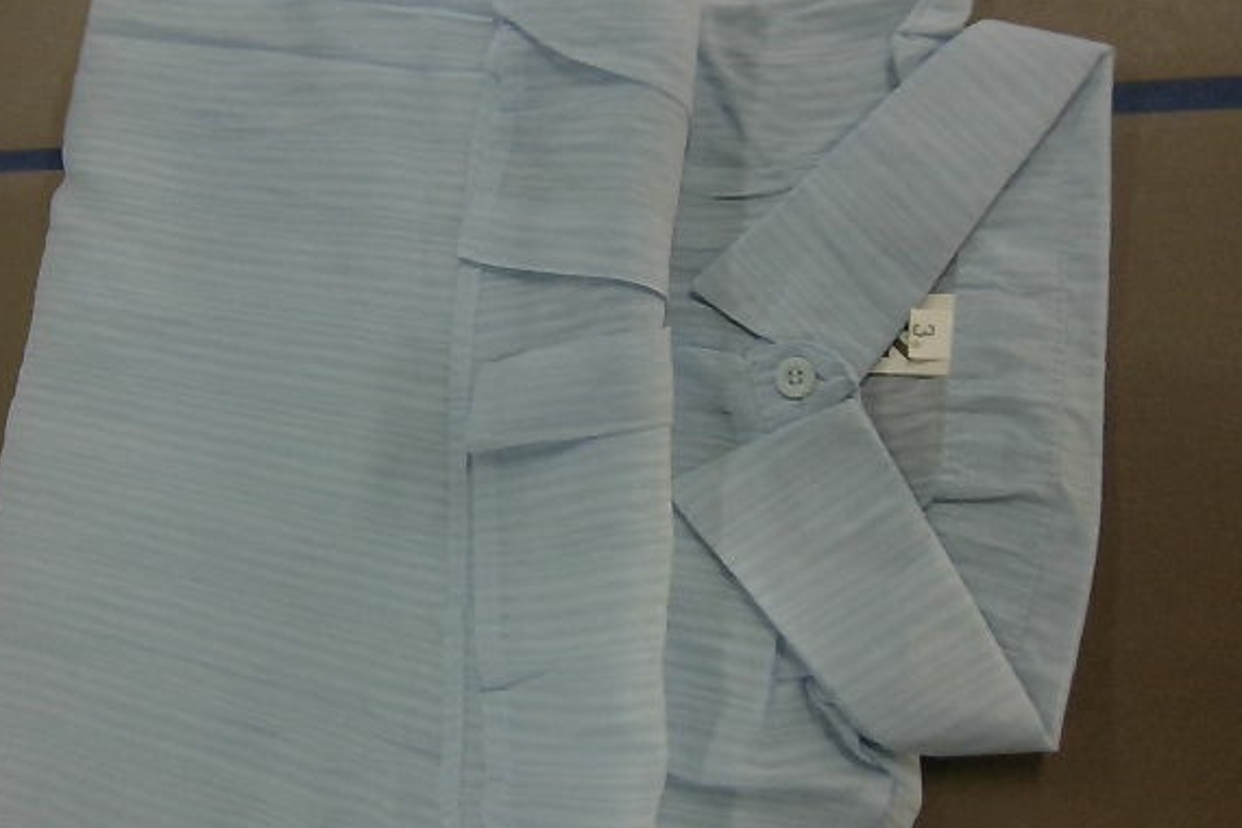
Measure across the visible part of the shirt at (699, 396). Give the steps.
Physical span: about 38.6 cm
Edge pixels: (16, 396), (1099, 396)
Span in pixels = 1099 - 16 = 1083 px
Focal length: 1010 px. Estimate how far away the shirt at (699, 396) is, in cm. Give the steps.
Distance = focal length * physical span / span in pixels = 1010 * 38.6 / 1083 = 36.0 cm
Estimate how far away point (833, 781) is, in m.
0.284
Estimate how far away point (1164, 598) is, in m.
0.268
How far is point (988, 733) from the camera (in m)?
0.272
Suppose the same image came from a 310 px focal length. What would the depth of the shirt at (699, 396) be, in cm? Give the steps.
Distance = focal length * physical span / span in pixels = 310 * 38.6 / 1083 = 11.0 cm
